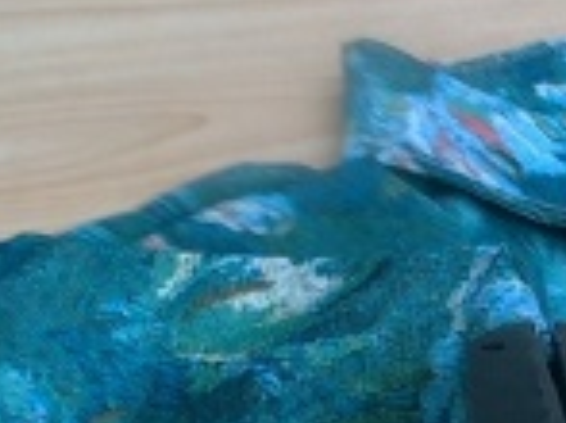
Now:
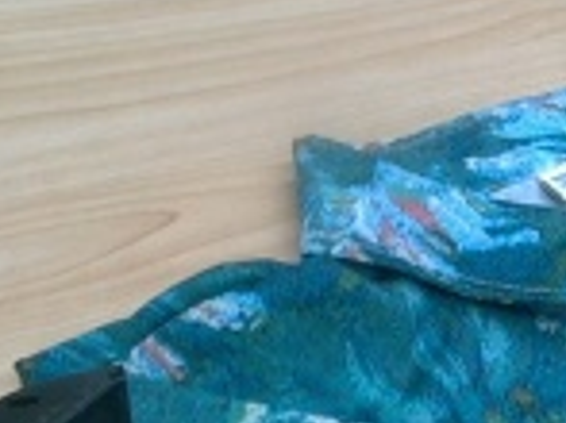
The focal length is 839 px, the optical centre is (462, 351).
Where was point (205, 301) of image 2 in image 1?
[225, 202]
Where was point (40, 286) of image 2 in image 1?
[43, 179]
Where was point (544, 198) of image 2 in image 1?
out of view
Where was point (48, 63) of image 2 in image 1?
out of view
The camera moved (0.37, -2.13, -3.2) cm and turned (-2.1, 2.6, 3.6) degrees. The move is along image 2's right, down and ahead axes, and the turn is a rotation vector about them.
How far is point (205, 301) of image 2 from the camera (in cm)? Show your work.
Match in image 1: (225, 202)
Lens distortion: small
Without the rotation = (225, 202) rotated by (2.1, -2.6, -3.6) degrees = (171, 184)
Shift in y = 184 - 301 = -117 px
Pixels from centre = 184 - 351 = -167 px
Depth = (focal length * move down - pixels from centre * move ahead) / shift = (839 * (-2.13) - (-167) * (-3.2)) / (-117) = (-1787.07 - 534.4) / (-117) = -2321.47 / (-117) = 19.8 cm
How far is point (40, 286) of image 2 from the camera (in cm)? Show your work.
Match in image 1: (43, 179)
Lens distortion: small
Without the rotation = (43, 179) rotated by (2.1, -2.6, -3.6) degrees = (-21, 171)
Shift in y = 171 - 286 = -115 px
Pixels from centre = 171 - 351 = -180 px
Depth = (focal length * move down - pixels from centre * move ahead) / shift = (839 * (-2.13) - (-180) * (-3.2)) / (-115) = (-1787.07 - 576) / (-115) = -2363.07 / (-115) = 20.5 cm
